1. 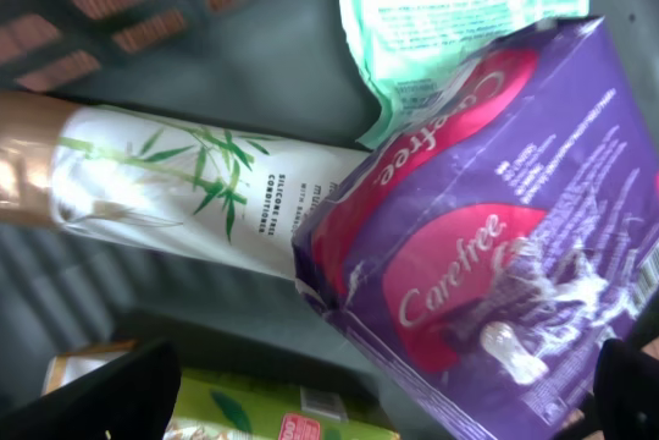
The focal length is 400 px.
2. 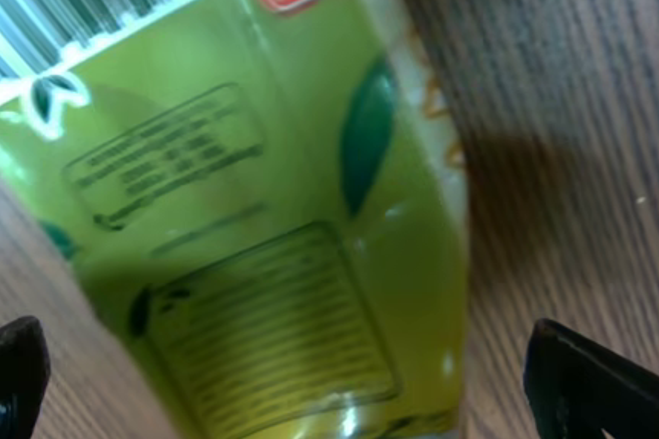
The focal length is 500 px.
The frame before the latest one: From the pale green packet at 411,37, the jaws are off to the left as seen in the photo.
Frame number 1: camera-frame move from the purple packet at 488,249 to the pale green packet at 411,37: 17 mm to the left, 88 mm up and 59 mm forward
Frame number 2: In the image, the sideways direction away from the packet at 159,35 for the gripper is right.
